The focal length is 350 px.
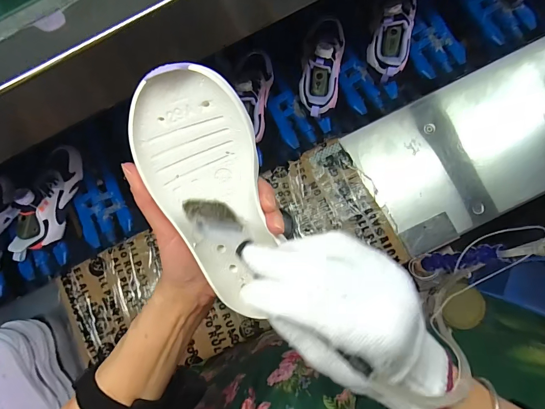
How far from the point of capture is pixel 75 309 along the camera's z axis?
2.003 ft

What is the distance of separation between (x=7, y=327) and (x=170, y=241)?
0.46 meters

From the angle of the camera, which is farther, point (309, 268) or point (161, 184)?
point (161, 184)

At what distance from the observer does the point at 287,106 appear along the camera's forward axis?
2.173 ft

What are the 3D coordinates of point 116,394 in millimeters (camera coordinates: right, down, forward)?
(-125, 152, 280)

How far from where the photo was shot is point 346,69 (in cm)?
66.4

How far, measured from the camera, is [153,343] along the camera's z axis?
0.953ft

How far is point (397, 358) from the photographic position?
7.73 inches

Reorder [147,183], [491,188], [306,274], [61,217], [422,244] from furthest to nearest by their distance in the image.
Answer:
[491,188]
[61,217]
[422,244]
[147,183]
[306,274]

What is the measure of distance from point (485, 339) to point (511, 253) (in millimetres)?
1113

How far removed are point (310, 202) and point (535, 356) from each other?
3.911 feet

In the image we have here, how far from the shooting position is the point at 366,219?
58.7 centimetres

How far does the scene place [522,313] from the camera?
1.24m

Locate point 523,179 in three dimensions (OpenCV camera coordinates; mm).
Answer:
(693, -70, 962)

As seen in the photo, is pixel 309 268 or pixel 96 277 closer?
pixel 309 268

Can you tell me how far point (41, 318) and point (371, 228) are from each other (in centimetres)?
60.1

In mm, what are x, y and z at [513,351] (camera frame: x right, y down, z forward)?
(876, 536, 1269)

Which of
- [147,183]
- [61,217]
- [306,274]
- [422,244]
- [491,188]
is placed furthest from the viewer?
[491,188]

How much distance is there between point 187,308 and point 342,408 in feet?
0.58

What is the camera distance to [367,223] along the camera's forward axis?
1.924 ft

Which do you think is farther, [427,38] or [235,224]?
[427,38]

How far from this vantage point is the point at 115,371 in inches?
11.19

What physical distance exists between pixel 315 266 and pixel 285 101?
504 millimetres
